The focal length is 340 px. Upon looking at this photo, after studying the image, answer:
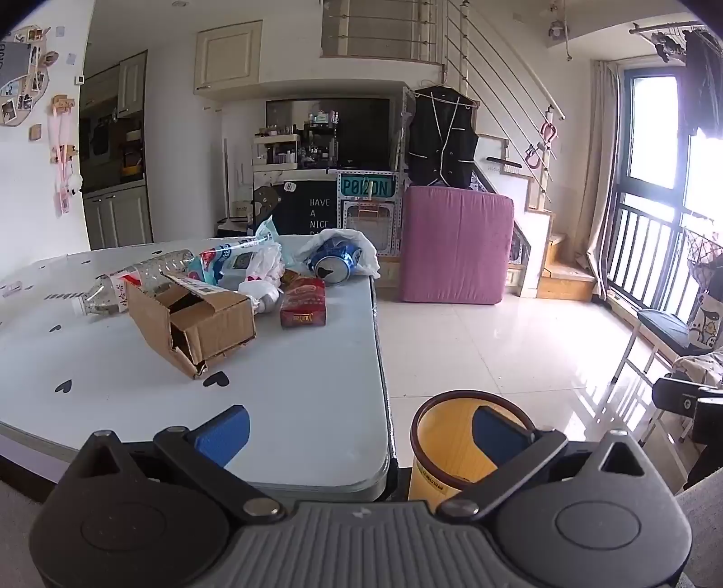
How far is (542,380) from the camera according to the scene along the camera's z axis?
4.901 ft

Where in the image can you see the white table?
(293,407)

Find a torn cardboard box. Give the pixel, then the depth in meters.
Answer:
(194, 324), 0.270 meters

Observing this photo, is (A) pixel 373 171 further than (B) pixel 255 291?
Yes

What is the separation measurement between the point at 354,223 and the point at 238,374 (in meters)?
1.975

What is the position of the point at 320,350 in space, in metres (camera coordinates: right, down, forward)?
(-0.043, 0.024, 0.346)

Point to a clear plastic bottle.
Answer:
(117, 289)

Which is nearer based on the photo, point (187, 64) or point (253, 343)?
point (253, 343)

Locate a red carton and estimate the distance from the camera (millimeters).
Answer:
(302,301), 394 millimeters

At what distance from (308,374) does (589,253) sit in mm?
2918

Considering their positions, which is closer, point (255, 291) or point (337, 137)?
point (255, 291)

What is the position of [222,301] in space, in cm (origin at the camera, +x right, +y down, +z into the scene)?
(-13.1, -2.4, 29.5)

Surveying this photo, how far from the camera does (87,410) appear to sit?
0.778 feet

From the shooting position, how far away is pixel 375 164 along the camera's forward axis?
218.2 cm

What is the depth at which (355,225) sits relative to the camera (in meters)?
2.149

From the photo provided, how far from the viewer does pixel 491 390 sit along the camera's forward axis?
4.686 ft

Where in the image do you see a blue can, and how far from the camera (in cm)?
[334,264], 48.1 cm

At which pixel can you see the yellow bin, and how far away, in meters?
(444, 452), 0.716 meters

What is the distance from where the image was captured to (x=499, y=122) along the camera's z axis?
1.789m

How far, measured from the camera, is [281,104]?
2.097 m

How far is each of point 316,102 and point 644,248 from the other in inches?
109.36

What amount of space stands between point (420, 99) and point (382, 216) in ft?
2.697

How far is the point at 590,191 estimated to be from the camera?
223.7 cm
